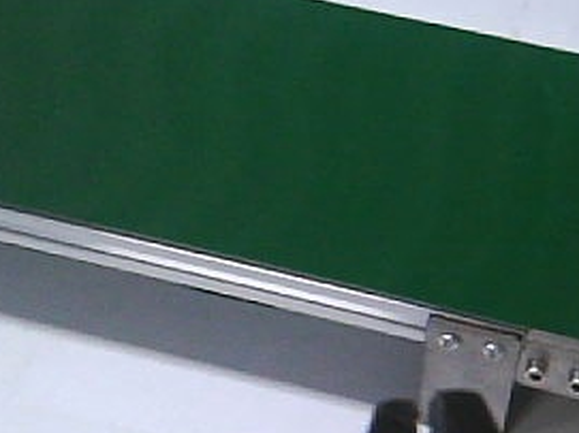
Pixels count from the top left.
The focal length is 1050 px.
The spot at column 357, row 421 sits 41 cm from the camera.
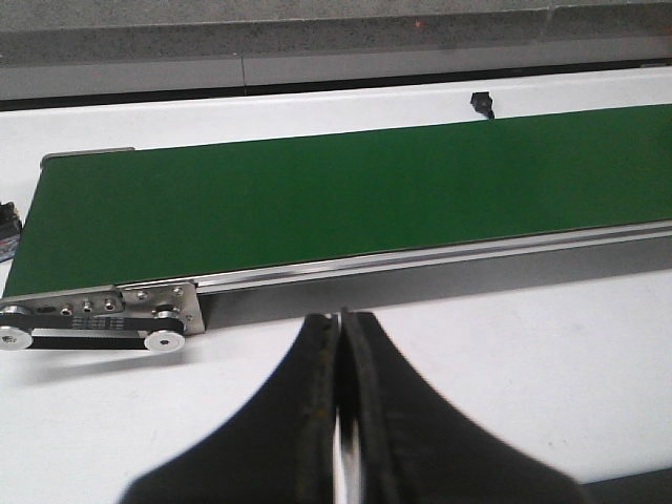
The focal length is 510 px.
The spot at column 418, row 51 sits 64 cm from the camera.
